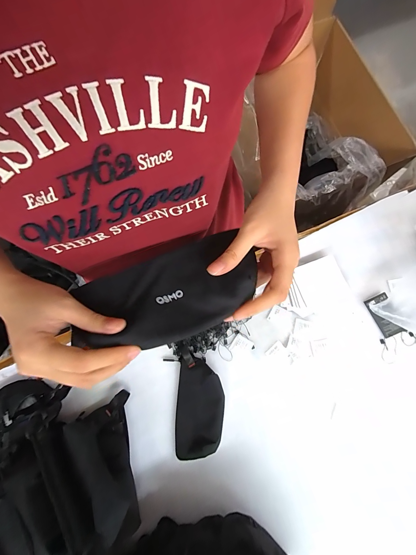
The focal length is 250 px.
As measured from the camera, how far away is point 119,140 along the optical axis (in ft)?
0.566

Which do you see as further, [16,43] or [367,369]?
[367,369]

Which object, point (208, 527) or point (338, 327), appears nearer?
point (208, 527)

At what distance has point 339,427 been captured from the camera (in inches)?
21.43

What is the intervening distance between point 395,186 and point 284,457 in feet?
3.422

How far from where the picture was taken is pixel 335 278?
0.552 metres

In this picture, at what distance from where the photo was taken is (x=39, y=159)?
168mm

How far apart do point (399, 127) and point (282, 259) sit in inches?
38.58

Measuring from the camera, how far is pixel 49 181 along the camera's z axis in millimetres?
177

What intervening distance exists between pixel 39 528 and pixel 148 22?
0.591 meters

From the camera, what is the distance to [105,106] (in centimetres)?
16.1

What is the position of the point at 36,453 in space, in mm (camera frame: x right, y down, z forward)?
(-276, 284, 409)

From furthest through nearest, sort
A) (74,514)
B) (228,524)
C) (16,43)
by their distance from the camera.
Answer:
(228,524), (74,514), (16,43)

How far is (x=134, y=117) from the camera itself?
6.59 inches

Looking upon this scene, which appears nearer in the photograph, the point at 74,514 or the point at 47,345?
the point at 47,345

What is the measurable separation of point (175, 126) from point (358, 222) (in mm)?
599

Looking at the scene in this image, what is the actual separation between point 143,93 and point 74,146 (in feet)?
0.186

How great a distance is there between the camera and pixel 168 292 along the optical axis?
0.247 meters

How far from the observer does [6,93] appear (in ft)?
0.477

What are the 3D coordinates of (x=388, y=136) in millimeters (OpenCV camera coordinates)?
(628, -490, 881)

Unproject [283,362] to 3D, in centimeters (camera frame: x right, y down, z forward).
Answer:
(16.0, 18.1, 54.2)

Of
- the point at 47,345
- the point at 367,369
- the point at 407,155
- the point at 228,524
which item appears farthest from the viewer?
the point at 407,155

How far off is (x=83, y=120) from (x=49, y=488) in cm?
49.8
